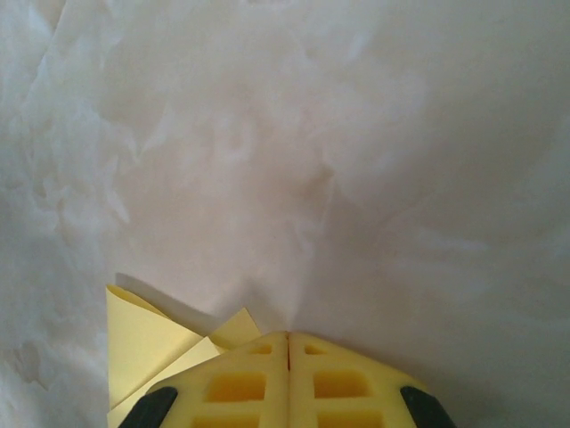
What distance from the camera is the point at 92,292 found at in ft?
0.506

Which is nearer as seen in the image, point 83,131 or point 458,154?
point 458,154

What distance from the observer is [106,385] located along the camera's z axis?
15.6 cm

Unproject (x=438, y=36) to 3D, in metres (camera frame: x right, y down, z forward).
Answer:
(0.030, -0.035, 0.067)

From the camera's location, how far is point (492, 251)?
0.066 meters

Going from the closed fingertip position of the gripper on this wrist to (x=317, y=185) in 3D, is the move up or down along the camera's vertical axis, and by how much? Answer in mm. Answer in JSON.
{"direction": "up", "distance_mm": 43}

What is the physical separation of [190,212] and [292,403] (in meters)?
0.070

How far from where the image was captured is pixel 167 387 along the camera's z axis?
0.210 ft

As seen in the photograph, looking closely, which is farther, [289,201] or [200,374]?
[289,201]

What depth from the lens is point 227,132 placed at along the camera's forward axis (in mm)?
100

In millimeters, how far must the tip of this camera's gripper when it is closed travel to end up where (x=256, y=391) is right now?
23

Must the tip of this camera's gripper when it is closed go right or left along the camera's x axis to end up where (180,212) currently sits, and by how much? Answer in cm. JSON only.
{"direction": "left", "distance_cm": 3.5}

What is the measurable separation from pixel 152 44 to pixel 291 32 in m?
0.055

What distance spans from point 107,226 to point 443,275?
0.412 feet

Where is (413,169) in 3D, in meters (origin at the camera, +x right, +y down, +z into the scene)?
(0.027, -0.010, 0.072)

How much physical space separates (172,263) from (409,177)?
0.083 meters

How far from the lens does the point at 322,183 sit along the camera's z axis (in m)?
0.085

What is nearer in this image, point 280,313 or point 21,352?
point 280,313

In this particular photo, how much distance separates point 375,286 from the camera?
80 millimetres

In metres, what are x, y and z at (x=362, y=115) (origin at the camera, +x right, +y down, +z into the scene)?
(0.017, -0.023, 0.077)

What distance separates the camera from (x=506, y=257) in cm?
6.5

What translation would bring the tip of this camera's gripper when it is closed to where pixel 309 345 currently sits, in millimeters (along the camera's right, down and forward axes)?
(5, -5, -11)

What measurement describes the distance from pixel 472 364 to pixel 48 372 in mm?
215

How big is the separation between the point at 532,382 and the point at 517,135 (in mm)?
46

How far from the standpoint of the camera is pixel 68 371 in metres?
0.177

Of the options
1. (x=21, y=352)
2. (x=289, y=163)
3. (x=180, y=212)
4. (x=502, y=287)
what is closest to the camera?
(x=502, y=287)

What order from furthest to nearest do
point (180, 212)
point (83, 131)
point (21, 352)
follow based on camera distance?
point (21, 352)
point (83, 131)
point (180, 212)
